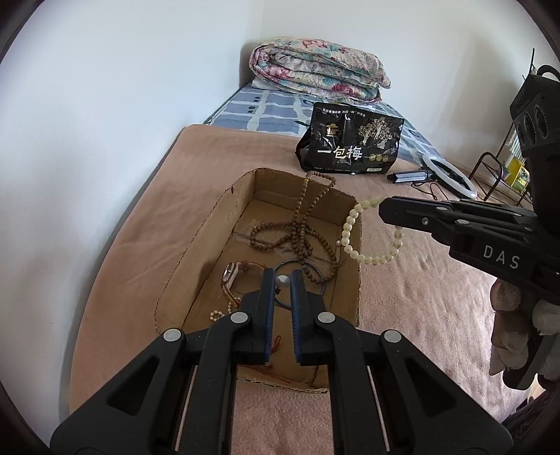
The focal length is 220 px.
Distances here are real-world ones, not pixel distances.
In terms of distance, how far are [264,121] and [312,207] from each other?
0.446 meters

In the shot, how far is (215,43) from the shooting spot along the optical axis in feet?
1.625

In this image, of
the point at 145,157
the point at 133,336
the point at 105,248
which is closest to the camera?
the point at 133,336

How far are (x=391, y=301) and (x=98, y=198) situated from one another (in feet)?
1.468

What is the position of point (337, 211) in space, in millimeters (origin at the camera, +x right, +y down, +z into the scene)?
(86, -15, 321)

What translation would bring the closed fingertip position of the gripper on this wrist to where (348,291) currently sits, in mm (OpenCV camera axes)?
(74, 42, 89)

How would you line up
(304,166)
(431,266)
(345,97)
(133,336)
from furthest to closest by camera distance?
(345,97) → (304,166) → (431,266) → (133,336)

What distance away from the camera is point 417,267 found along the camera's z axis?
30.3 cm

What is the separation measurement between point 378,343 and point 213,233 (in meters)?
0.220

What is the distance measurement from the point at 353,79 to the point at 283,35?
650 mm

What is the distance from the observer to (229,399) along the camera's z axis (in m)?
0.044

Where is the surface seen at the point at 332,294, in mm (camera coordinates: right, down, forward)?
(65, 92, 255)

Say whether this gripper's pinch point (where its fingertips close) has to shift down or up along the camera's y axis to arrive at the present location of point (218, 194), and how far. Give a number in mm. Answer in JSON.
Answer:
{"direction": "up", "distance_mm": 79}

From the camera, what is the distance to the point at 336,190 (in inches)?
11.87

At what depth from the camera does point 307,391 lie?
0.128 meters

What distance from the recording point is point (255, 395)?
166 mm

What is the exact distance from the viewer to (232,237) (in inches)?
11.51

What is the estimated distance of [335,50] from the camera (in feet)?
2.556

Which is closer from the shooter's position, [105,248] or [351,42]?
[105,248]

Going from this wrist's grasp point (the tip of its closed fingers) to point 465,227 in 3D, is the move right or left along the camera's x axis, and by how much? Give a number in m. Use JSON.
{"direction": "right", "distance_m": 0.086}

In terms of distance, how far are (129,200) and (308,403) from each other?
0.403 metres

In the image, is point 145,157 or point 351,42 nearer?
point 145,157

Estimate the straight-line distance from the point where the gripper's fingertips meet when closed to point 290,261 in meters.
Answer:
0.150

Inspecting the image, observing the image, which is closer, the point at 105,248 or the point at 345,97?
the point at 105,248

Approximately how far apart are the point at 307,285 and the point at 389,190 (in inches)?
12.41

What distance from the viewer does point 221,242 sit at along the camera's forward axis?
0.270m

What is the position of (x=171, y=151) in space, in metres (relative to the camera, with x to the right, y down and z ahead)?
(-0.240, -0.153, 0.414)
